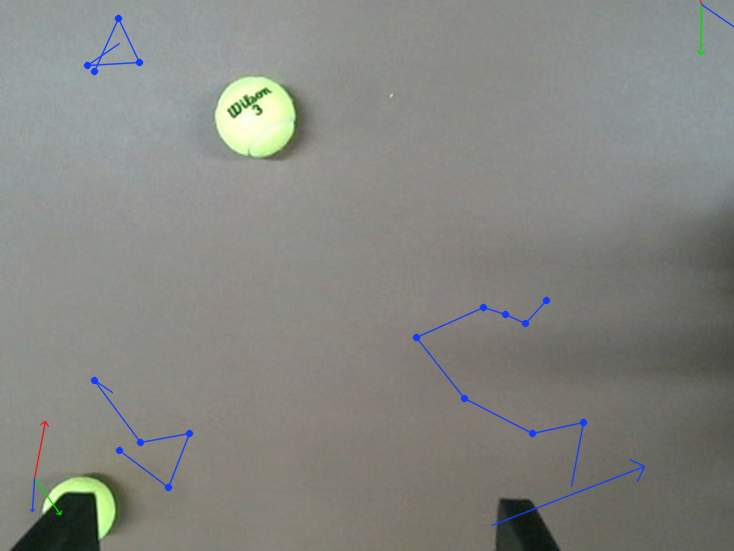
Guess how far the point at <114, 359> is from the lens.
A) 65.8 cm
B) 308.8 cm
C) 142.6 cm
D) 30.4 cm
A
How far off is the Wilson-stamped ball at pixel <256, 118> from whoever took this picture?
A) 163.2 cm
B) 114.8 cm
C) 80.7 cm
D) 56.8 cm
D
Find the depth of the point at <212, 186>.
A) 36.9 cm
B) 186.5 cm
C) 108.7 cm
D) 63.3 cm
D
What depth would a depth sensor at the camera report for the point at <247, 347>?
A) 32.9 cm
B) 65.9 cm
B
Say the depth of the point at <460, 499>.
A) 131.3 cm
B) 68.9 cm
B
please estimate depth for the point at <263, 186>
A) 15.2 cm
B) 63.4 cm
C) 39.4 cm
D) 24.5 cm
B
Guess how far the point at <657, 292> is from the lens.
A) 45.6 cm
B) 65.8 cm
B
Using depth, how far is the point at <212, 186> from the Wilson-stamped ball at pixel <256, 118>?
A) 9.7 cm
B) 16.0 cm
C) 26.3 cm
A
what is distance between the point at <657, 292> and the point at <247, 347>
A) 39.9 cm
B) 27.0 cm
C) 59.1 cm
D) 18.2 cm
A
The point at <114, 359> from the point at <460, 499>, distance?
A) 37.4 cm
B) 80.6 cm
A
